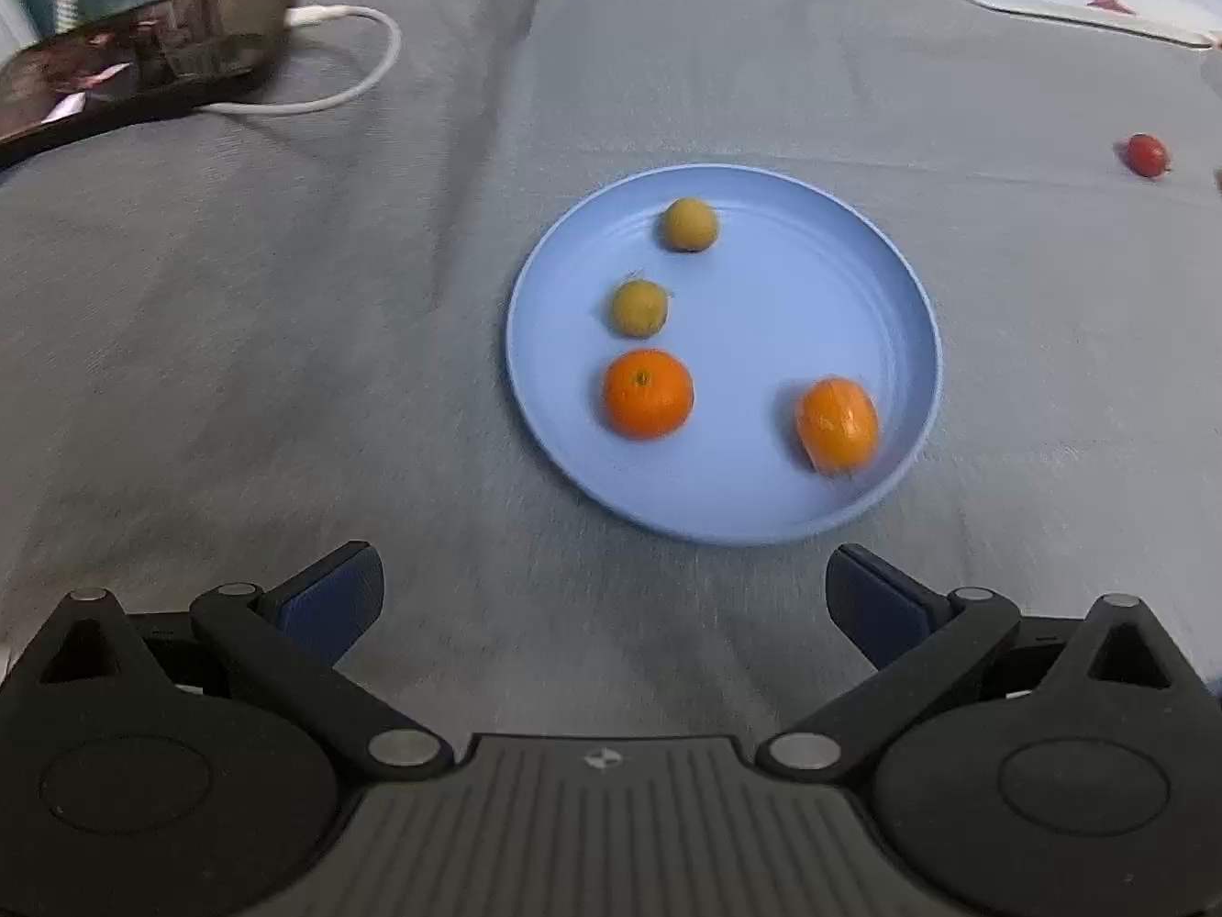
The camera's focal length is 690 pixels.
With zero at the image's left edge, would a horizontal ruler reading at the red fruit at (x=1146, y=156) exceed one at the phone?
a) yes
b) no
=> a
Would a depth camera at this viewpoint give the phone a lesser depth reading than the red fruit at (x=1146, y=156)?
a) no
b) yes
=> b
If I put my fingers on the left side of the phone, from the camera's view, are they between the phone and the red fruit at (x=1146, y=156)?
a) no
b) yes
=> a
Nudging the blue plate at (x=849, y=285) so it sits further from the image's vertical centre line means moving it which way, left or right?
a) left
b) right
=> b
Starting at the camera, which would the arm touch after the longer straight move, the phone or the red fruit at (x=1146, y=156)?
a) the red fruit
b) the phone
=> a
